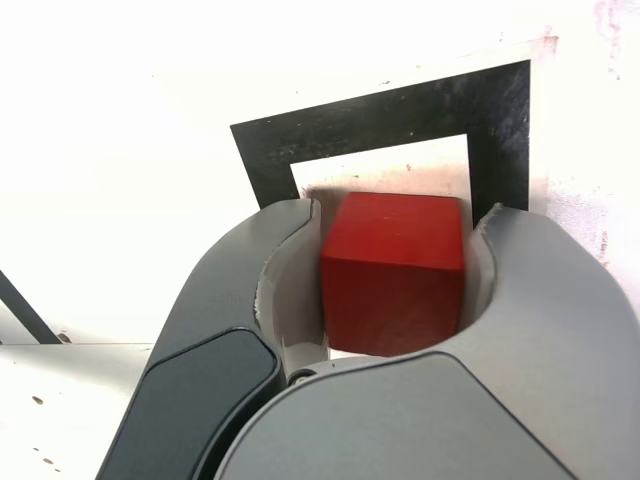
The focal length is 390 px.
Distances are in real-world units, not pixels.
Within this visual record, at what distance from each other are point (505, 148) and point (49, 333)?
0.273m

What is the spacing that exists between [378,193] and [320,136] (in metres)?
0.029

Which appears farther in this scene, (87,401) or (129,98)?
(87,401)

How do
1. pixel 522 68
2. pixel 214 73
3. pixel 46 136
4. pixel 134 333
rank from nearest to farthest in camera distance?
1. pixel 522 68
2. pixel 214 73
3. pixel 46 136
4. pixel 134 333

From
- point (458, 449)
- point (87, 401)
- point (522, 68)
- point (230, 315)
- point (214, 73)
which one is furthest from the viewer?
point (87, 401)

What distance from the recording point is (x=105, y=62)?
137 mm

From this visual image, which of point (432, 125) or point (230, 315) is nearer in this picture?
point (230, 315)

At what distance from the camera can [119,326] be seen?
22.3 centimetres

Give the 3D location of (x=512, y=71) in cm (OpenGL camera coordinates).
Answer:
(5.6, 4.9, -11.1)

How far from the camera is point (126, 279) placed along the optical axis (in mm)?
198

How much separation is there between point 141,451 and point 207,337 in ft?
0.072

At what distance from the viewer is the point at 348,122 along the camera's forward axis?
5.12 inches

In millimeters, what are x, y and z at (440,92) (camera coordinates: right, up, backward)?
(38, 45, -119)

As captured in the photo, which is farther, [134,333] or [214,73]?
[134,333]

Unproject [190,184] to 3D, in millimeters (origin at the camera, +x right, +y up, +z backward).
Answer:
(-51, 23, -158)

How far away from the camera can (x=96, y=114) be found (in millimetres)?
149

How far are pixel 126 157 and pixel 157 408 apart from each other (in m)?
0.123

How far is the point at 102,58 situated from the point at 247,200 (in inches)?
2.79

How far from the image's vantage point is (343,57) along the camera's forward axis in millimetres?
119

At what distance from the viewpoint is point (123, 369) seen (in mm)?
247

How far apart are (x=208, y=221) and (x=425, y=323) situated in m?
0.099

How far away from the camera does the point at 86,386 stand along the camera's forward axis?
0.890ft

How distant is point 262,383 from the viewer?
66mm
